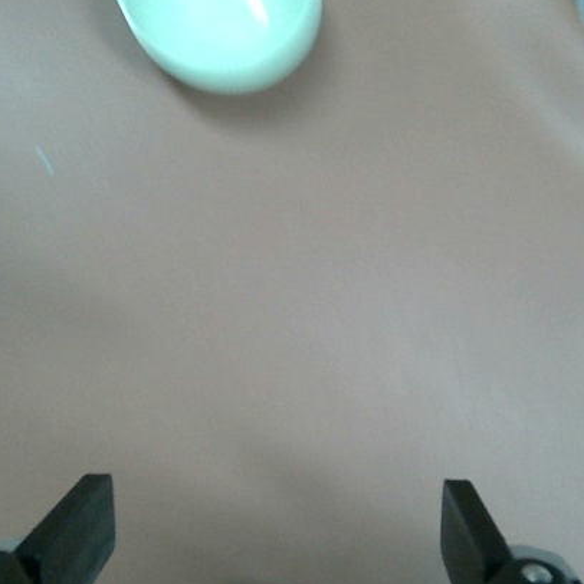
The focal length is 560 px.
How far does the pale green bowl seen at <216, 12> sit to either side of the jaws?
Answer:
left: 6cm
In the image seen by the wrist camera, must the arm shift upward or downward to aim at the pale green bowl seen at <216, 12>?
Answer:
up
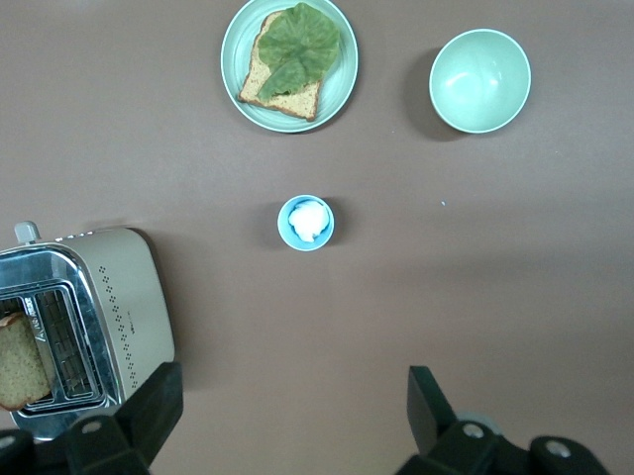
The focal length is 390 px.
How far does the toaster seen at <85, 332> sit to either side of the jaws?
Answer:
left: 27cm
